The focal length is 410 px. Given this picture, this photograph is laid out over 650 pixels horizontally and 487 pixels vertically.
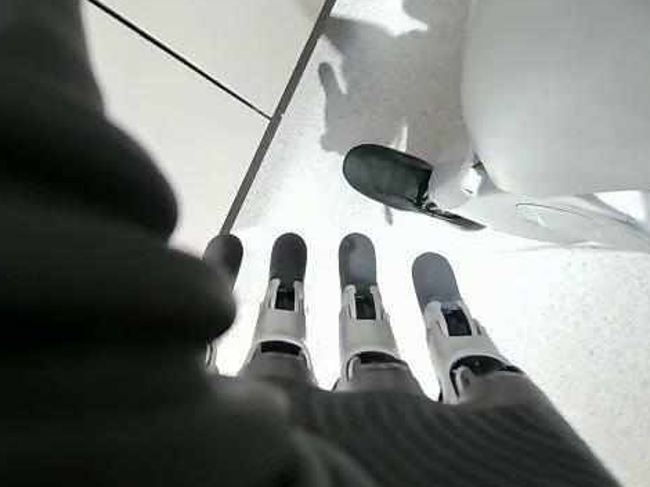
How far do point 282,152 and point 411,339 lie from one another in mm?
307

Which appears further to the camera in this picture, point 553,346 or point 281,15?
point 553,346

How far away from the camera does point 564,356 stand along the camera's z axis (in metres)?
0.53

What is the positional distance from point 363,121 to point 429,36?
126mm

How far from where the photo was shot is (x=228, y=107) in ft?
1.22

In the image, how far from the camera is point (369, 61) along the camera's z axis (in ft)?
1.75

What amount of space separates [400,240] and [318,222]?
11.1 centimetres

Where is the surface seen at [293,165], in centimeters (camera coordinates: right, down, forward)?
(-4.3, -10.6, 55.6)

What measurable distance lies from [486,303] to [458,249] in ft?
0.25

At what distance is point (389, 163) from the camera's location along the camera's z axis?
505 mm

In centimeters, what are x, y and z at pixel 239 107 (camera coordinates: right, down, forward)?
(-8.1, -13.0, 38.6)

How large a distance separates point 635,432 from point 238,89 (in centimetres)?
57.5

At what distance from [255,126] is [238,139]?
0.096 ft

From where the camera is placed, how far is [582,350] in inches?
20.50

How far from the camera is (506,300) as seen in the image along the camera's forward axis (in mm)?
541

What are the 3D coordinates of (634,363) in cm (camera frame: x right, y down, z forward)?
(35.2, 13.7, 50.7)

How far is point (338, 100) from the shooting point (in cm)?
54.2

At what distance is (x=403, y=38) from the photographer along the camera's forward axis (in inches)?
20.77

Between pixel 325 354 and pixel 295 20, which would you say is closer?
pixel 295 20

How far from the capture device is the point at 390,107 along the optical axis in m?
0.54
